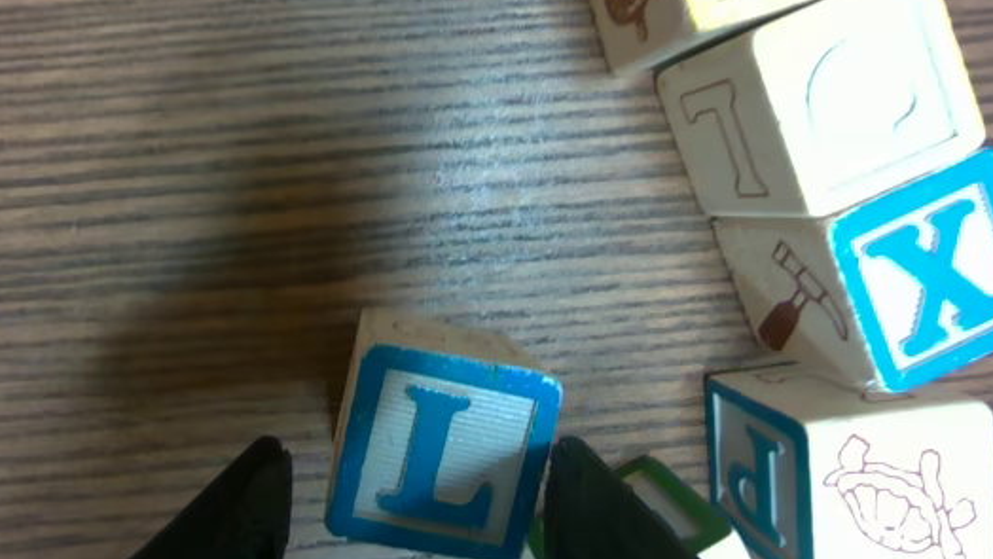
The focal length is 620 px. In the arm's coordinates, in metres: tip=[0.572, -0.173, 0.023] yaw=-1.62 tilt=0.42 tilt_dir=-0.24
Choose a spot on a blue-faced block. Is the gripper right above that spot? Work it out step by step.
Blue-faced block: at (451, 412)
Spot straight below the gripper: (402, 471)
Error right in the image ≈ 0.006 m
Error up in the image ≈ 0.011 m
Image right, in the arm's axes = (cos(yaw), sin(yaw)) = (cos(-1.62), sin(-1.62)) = (-0.049, -0.999)
Image up, in the arm's axes = (-sin(yaw), cos(yaw)) = (0.999, -0.049)
Move = error right × image right + error up × image up = 0.006 × (-0.049, -0.999) + 0.011 × (0.999, -0.049) = (0.011, -0.007) m
New position = tip + move = (0.572, -0.173) + (0.011, -0.007) = (0.583, -0.180) m
Distance to move = √(0.011² + (-0.007)²) = 0.013 m
Lined up (within 0.02 m)? 0.013 < 0.02, so yes
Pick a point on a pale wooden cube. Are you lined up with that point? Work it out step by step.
Pale wooden cube: at (821, 108)
Spot straight below the gripper: (402, 471)
Error right in the image ≈ 0.059 m
Error up in the image ≈ 0.055 m
Image right, in the arm's axes = (cos(yaw), sin(yaw)) = (cos(-1.62), sin(-1.62)) = (-0.049, -0.999)
Image up, in the arm's axes = (-sin(yaw), cos(yaw)) = (0.999, -0.049)
Move = error right × image right + error up × image up = 0.059 × (-0.049, -0.999) + 0.055 × (0.999, -0.049) = (0.052, -0.062) m
New position = tip + move = (0.572, -0.173) + (0.052, -0.062) = (0.624, -0.235) m
Distance to move = √(0.052² + (-0.062)²) = 0.081 m
Lined up (within 0.02 m)? 0.081 ≥ 0.02, so no
